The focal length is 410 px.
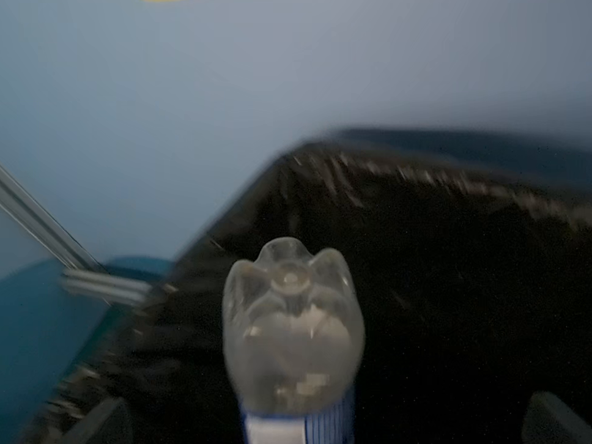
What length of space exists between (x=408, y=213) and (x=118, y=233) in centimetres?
53.1

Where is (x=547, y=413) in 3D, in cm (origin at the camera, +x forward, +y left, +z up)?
(8.7, -5.3, -3.7)

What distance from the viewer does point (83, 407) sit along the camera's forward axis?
0.245m

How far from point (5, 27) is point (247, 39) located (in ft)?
0.893

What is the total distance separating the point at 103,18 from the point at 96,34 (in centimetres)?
2.4

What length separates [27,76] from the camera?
45.4 cm

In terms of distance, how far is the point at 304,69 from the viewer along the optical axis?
1.019 ft

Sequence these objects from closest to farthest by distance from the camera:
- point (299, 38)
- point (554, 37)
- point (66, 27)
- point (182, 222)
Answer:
point (554, 37) < point (299, 38) < point (66, 27) < point (182, 222)

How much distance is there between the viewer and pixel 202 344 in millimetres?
282

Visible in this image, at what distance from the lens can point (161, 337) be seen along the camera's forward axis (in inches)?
10.50

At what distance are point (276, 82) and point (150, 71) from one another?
13.1cm

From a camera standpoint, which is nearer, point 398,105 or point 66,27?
point 398,105

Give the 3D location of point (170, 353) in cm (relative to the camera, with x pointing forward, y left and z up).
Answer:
(27.2, 7.8, -7.6)

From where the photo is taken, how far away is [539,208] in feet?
0.716

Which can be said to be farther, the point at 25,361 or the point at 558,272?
the point at 25,361

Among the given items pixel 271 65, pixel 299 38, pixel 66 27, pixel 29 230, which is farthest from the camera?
pixel 29 230

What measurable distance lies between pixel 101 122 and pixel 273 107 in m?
0.231

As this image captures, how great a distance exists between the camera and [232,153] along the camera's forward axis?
422mm

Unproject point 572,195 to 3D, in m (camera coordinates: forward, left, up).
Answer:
(0.209, -0.147, 0.014)

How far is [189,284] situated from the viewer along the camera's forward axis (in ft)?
0.890

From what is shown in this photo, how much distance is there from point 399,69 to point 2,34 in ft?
1.320

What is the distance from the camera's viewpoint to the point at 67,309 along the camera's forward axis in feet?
2.622

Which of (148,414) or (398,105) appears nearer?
(148,414)
